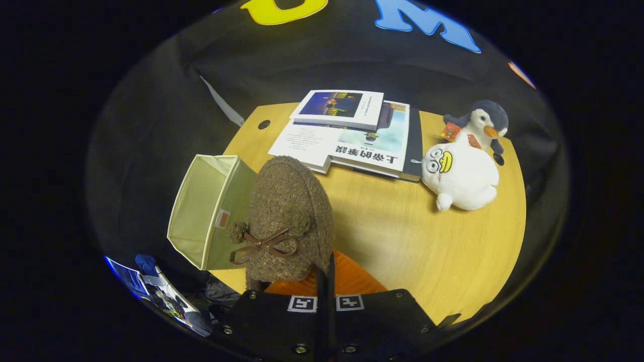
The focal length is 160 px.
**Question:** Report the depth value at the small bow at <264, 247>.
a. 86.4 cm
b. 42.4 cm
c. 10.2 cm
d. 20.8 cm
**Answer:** c

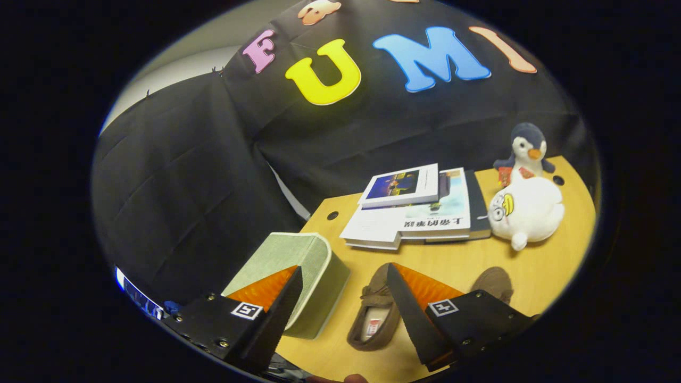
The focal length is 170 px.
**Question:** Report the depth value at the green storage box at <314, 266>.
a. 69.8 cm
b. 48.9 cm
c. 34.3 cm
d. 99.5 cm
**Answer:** c

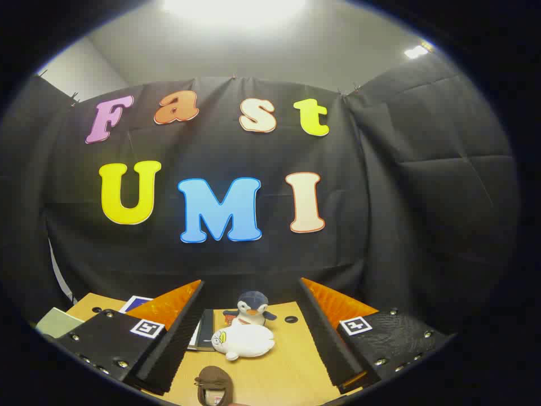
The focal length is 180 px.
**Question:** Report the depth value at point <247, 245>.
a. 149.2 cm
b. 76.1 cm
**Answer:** b

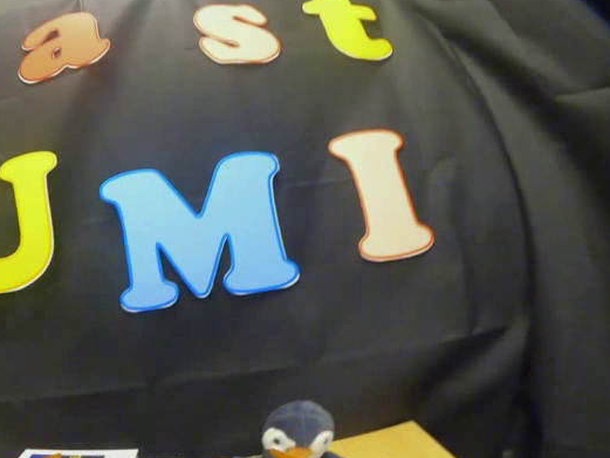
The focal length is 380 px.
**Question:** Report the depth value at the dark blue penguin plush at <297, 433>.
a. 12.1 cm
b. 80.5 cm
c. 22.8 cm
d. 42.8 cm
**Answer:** d

